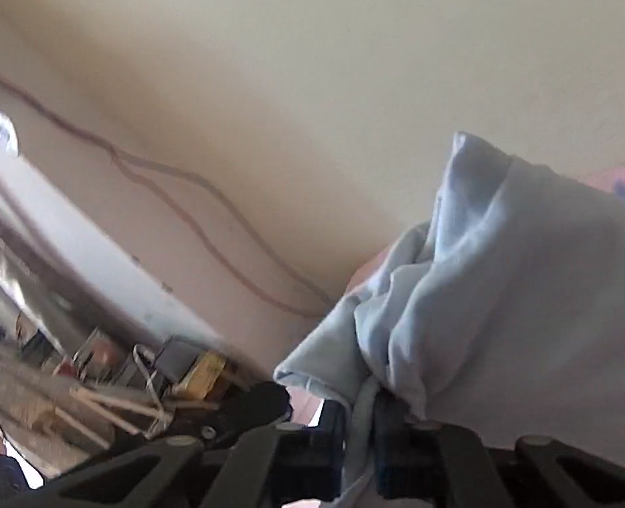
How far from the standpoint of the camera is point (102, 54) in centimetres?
66.7

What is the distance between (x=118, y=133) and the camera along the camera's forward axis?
0.75 m

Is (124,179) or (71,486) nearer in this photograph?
(71,486)

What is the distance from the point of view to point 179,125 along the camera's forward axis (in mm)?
714

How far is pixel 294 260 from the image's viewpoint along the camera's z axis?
2.684ft

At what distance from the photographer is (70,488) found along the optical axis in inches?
2.75

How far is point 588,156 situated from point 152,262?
61.3 cm

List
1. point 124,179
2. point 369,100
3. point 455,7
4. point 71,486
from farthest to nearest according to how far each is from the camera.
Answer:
point 124,179 > point 369,100 > point 455,7 > point 71,486

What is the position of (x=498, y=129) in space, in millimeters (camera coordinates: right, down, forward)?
(193, -133, 487)

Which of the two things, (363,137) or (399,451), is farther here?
(363,137)

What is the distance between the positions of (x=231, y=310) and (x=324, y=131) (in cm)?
33.2

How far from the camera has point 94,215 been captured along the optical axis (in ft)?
2.34

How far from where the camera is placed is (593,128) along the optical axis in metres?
0.42

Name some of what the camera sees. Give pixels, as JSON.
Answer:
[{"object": "pale blue garment", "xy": [568, 284]}]

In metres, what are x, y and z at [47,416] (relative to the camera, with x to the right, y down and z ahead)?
(-0.471, 0.274, 0.754)

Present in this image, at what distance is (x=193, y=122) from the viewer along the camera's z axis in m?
0.70

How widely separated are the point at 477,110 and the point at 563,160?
0.10 metres

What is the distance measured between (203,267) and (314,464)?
2.334 ft
